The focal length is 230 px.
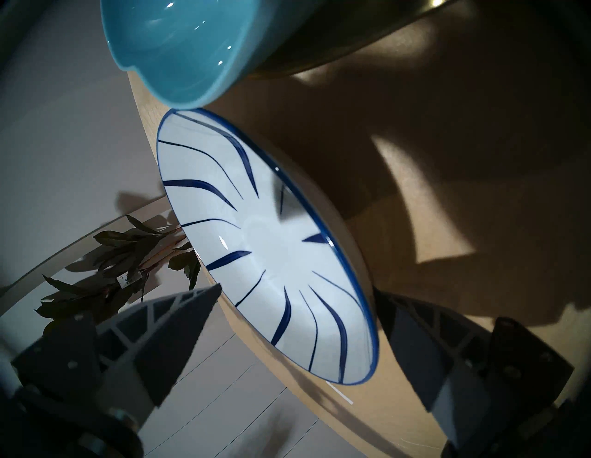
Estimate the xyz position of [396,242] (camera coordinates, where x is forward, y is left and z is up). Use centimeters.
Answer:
(9.9, -4.7, -0.6)

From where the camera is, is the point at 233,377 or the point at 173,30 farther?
the point at 233,377

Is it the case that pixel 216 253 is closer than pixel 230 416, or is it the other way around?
pixel 216 253

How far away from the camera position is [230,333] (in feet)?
7.792

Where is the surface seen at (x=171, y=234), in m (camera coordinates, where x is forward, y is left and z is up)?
(1.367, 0.761, -0.031)

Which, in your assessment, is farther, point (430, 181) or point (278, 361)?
point (278, 361)

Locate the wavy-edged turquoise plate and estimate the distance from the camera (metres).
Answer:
(179, 48), 0.084 metres

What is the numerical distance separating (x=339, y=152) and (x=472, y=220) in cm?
5.7

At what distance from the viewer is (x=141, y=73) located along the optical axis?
0.242ft

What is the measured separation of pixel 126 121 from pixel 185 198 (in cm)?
138.2

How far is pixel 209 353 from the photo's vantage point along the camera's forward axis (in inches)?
88.29

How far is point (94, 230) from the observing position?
3.994 feet

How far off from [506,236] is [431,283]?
40 mm

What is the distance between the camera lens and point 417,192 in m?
0.081

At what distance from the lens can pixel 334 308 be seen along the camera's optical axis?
0.147 m

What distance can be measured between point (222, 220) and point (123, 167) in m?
1.431

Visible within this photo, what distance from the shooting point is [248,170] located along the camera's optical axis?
133 mm

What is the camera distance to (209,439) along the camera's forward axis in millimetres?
1617
